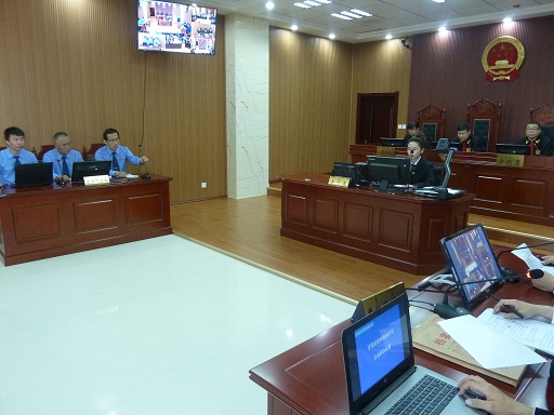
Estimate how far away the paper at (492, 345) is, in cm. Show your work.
Endpoints: (438, 322), (546, 361)
Physical size: about 40.9 cm
Size in pixels = sqrt((546 - 438)^2 + (361 - 322)^2) = 115 px
Focal length: about 400 px
Distance from the camera = focal length * physical size / size in pixels = 400 * 40.9 / 115 = 142.3 cm
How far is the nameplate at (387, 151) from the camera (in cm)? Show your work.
Endpoints: (376, 150), (395, 151)
Physical size: about 32.9 cm
Size in pixels = sqrt((395 - 376)^2 + (151 - 150)^2) = 19 px
Distance from the camera = focal length * physical size / size in pixels = 400 * 32.9 / 19 = 692.6 cm
